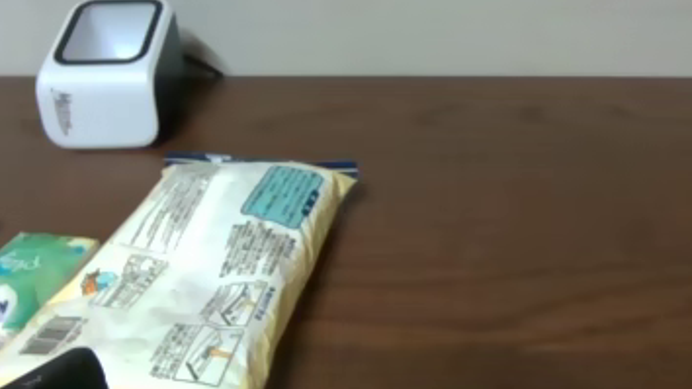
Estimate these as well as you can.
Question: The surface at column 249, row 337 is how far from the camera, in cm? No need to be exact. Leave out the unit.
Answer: 28

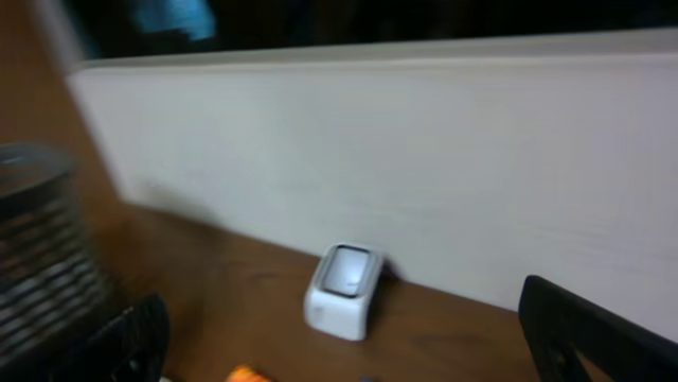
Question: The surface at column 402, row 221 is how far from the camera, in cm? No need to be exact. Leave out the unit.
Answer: 54

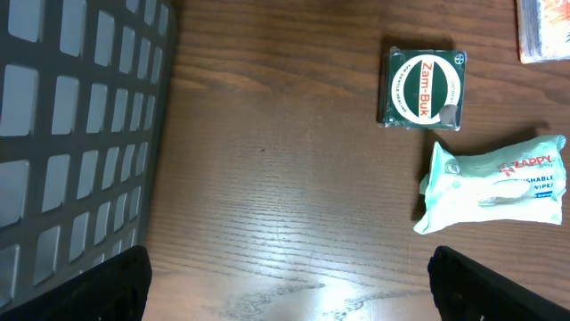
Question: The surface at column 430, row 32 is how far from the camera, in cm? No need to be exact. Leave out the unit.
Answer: 25

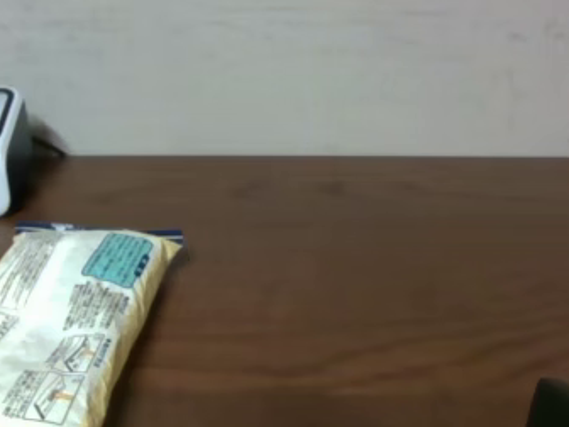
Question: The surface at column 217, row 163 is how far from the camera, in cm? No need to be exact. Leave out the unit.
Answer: 59

